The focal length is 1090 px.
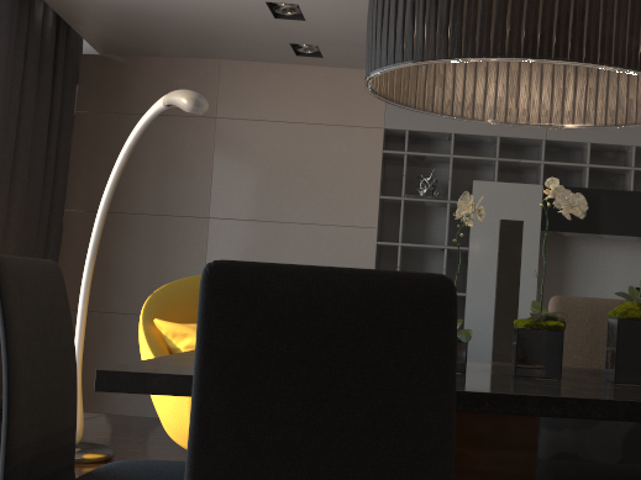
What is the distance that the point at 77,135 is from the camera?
7997mm

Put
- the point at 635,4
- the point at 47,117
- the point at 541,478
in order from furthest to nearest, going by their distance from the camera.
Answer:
1. the point at 47,117
2. the point at 541,478
3. the point at 635,4

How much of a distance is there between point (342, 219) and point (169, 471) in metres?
5.08

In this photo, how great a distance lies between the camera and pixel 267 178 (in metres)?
7.68

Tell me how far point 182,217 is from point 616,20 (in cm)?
583

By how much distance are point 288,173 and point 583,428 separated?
212 inches

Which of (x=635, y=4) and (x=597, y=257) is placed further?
(x=597, y=257)

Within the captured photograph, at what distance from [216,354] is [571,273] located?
6472 mm

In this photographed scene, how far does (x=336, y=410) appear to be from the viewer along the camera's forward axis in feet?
5.27

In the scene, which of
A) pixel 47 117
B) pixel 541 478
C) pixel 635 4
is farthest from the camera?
pixel 47 117

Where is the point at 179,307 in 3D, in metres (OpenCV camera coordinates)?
(-0.73, 0.36, 5.96)

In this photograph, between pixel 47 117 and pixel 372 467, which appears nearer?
pixel 372 467

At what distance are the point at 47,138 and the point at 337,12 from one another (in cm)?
231

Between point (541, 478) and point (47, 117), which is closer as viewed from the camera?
point (541, 478)

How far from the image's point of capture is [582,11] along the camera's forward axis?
2120 mm

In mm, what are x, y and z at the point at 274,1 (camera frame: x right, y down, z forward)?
(-238, -1303, 6088)

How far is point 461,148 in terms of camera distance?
311 inches

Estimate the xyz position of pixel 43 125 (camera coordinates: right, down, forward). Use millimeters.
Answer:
(-1699, -715, 7173)

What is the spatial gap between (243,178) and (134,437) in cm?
197

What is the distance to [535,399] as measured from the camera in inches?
78.0

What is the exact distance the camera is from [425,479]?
1.60 m

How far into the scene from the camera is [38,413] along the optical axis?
2514mm

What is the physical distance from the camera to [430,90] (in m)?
2.57
